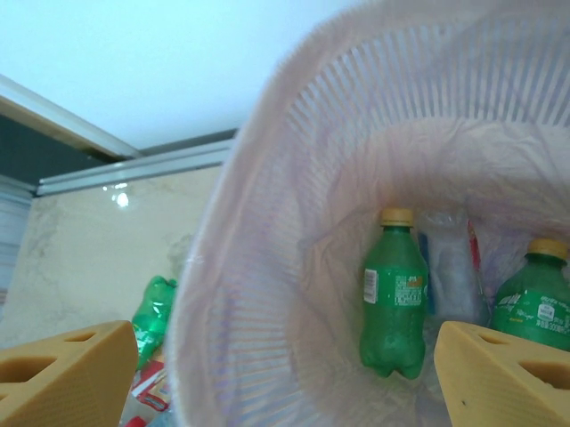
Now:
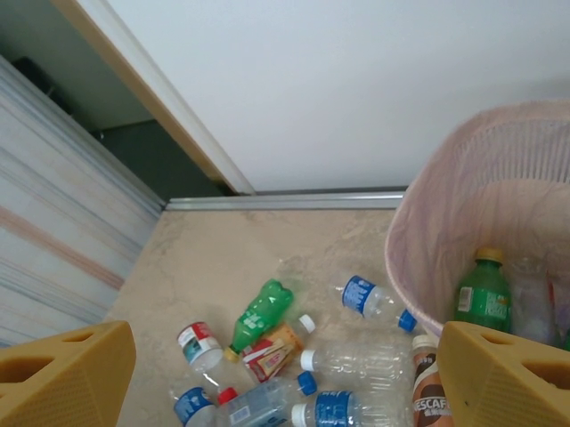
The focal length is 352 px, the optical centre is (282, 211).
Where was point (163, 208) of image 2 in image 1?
[34, 194]
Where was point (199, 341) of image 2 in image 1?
hidden
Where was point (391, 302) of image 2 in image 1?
hidden
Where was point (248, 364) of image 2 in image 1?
[137, 399]
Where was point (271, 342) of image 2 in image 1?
[161, 364]
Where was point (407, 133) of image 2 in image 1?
[283, 50]
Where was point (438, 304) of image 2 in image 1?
[333, 314]
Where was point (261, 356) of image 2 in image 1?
[152, 384]
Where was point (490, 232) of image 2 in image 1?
[392, 189]
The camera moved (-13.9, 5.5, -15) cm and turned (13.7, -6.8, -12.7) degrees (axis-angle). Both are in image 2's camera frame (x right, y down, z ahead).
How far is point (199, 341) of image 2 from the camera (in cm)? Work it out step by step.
Match in image 1: hidden, so can't triangulate
Depth by eye: about 62.5 cm
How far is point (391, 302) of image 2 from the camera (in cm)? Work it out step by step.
Match in image 1: hidden, so can't triangulate
Depth by eye: about 53.8 cm
